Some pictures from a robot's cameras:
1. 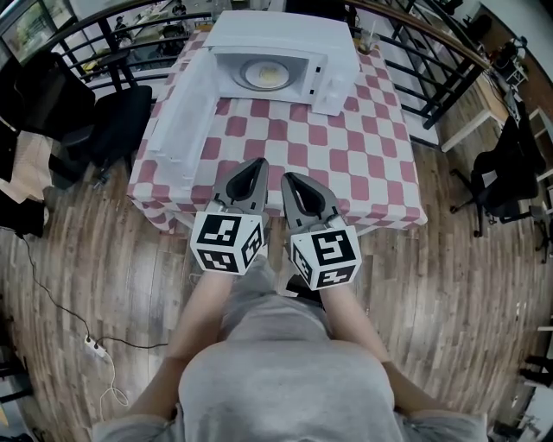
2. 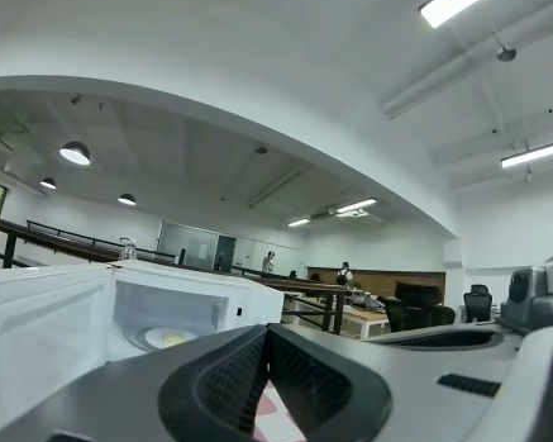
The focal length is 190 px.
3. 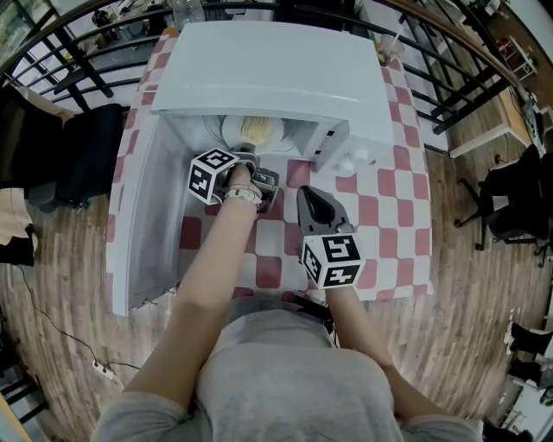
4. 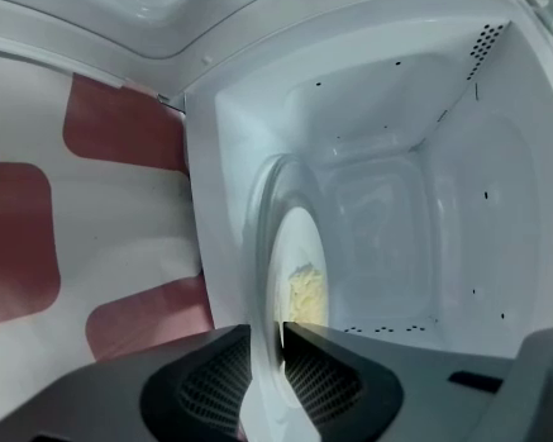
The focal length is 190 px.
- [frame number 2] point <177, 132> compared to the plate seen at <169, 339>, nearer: The plate seen at <169, 339>
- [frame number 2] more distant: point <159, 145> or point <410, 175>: Point <159, 145>
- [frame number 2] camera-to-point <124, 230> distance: 14 feet
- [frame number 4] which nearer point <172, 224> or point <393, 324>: Point <172, 224>
